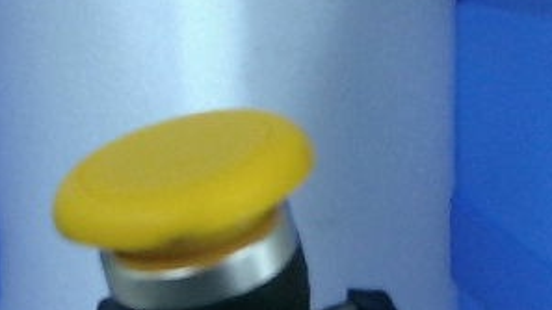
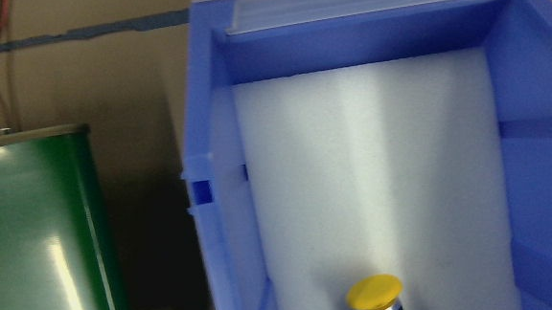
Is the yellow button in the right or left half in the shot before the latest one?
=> left
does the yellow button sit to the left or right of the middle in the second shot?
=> right
